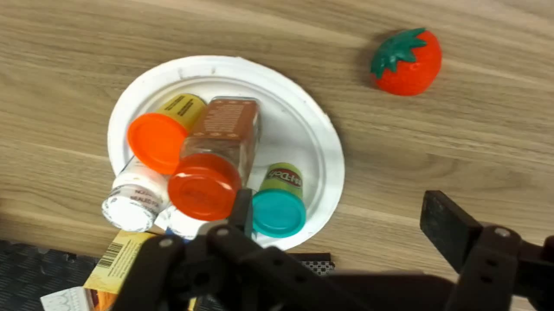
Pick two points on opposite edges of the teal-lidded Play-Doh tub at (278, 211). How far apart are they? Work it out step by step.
True span ≈ 6.7 cm
Opposite edges: (279, 163), (279, 238)
Span in the image = 238 - 163 = 75 px
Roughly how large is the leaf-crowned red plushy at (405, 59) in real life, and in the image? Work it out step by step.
True span ≈ 4.3 cm
Opposite edges: (402, 31), (410, 95)
Span in the image = √((410 - 402)² + (95 - 31)²) = 64 px
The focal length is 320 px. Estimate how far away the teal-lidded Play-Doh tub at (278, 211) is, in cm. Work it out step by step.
Depth = focal length · true span / span in the image = 320 · 6.7 / 75 = 28.6 cm
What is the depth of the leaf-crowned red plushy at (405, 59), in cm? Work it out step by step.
Depth = focal length · true span / span in the image = 320 · 4.3 / 64 = 21.5 cm
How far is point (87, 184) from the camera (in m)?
0.34
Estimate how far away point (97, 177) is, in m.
0.34
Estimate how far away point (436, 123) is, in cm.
26.5
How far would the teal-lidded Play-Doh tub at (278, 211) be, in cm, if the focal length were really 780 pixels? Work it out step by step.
Depth = focal length · true span / span in the image = 780 · 6.7 / 75 = 69.7 cm
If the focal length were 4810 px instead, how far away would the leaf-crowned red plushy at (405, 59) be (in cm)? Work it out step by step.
Depth = focal length · true span / span in the image = 4810 · 4.3 / 64 = 323.2 cm
